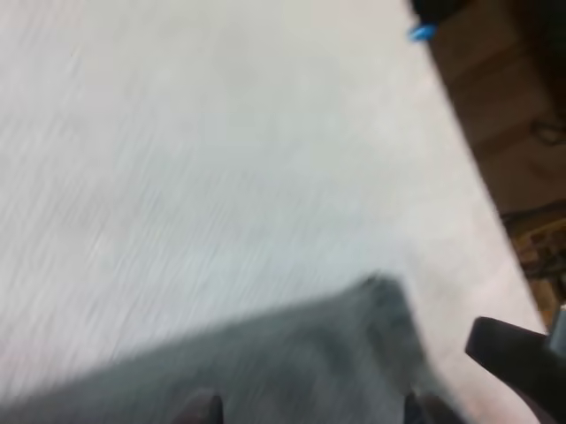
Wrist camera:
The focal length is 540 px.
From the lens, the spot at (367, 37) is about 45.8 cm away.
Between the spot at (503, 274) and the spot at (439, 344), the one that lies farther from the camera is the spot at (503, 274).
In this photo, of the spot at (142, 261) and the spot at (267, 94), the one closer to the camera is the spot at (142, 261).
